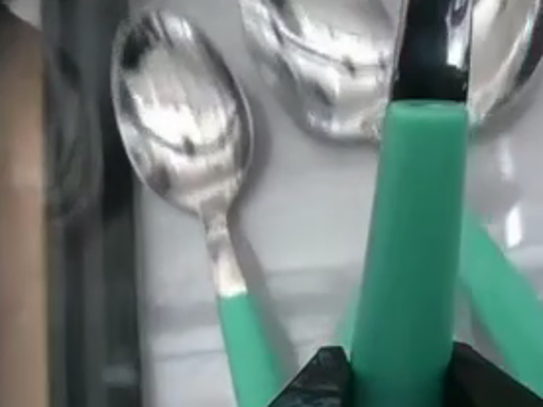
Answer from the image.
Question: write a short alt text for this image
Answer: Close-up wrist-camera view of shiny metal spoons with green handles on a pale surface, with one green handle at the gripper.

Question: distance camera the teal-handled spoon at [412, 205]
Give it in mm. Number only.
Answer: 86

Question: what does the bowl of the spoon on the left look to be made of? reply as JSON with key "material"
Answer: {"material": "metal"}

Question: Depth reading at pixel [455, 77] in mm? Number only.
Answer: 86

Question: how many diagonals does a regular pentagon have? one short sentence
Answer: A regular pentagon has five diagonals.

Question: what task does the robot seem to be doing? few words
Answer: picking up or placing cutlery

